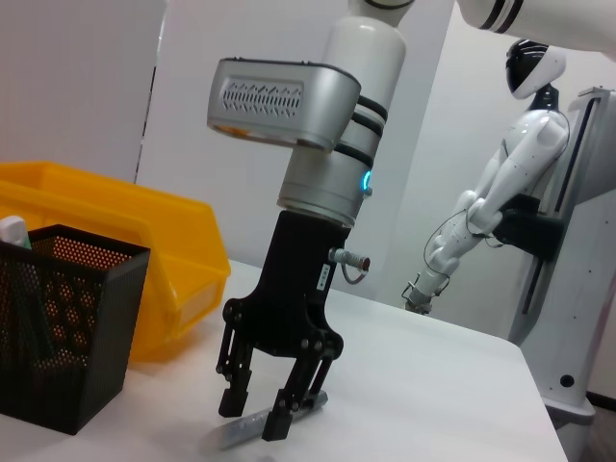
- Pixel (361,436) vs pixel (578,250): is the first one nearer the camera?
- yep
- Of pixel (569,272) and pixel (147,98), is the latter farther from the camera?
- nope
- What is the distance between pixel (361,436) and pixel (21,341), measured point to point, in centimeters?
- approx 25.1 centimetres
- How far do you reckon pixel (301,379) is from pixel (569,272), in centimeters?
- 180.9 centimetres
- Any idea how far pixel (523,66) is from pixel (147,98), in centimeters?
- roughly 149.2 centimetres
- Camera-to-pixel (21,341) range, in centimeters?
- Pixel (21,341) sits about 36.4 centimetres away.
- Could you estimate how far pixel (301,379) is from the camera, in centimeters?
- It's roughly 36.0 centimetres from the lens.
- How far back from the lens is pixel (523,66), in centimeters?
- I'd say 196.6 centimetres.
